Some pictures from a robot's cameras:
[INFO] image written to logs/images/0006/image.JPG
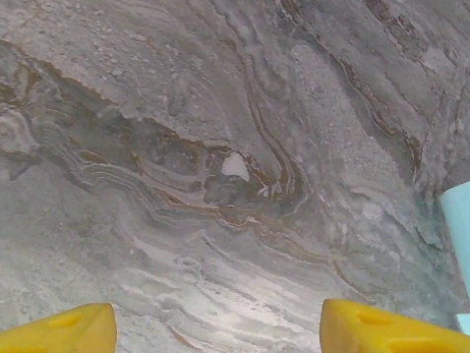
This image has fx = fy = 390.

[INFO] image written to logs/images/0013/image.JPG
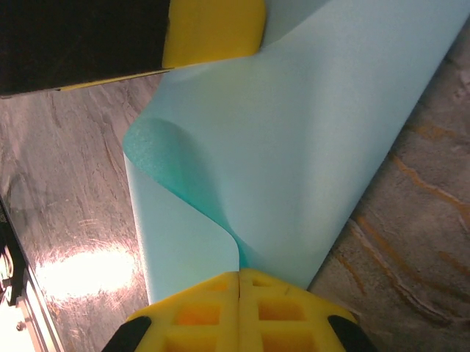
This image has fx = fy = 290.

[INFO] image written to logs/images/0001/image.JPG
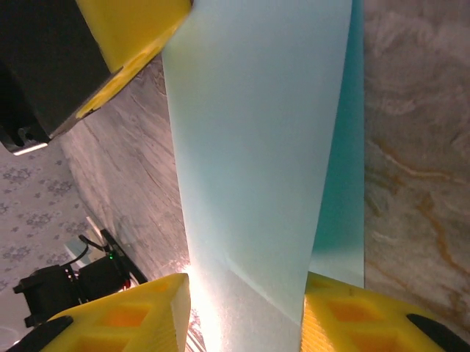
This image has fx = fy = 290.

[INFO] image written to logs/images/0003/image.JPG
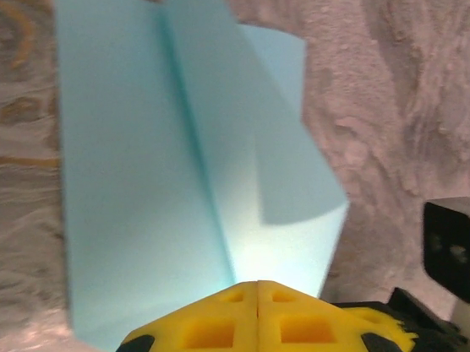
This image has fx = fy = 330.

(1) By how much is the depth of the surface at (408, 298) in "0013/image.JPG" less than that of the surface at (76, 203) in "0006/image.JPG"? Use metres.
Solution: 0.136 m
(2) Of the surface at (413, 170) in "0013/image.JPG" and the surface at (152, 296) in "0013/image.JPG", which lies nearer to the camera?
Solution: the surface at (413, 170) in "0013/image.JPG"
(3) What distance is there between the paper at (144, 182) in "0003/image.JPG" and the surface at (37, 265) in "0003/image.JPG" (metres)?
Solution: approx. 0.039 m
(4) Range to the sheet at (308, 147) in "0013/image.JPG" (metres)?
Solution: approx. 0.080 m
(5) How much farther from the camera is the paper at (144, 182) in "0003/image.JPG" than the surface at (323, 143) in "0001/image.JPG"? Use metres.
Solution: 0.031 m
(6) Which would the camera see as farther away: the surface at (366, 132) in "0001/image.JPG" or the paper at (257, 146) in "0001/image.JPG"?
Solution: the paper at (257, 146) in "0001/image.JPG"
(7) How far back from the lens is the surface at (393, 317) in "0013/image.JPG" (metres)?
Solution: approx. 0.070 m
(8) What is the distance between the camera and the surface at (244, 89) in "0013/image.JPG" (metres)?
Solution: approx. 0.093 m
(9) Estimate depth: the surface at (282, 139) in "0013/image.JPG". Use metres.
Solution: approx. 0.085 m
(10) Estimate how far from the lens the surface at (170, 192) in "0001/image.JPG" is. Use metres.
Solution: approx. 0.195 m
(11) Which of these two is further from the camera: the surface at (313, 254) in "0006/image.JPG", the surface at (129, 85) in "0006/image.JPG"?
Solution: the surface at (313, 254) in "0006/image.JPG"
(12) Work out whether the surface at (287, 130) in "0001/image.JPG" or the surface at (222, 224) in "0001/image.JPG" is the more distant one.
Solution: the surface at (222, 224) in "0001/image.JPG"
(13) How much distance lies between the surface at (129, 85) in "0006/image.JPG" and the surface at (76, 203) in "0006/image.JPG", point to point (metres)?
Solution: approx. 0.079 m
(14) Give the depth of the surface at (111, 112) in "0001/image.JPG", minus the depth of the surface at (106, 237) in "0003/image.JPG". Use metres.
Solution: 0.129 m
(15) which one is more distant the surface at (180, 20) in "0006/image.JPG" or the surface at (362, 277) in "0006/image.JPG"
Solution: the surface at (362, 277) in "0006/image.JPG"
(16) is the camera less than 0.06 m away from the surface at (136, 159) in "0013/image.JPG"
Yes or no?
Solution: no
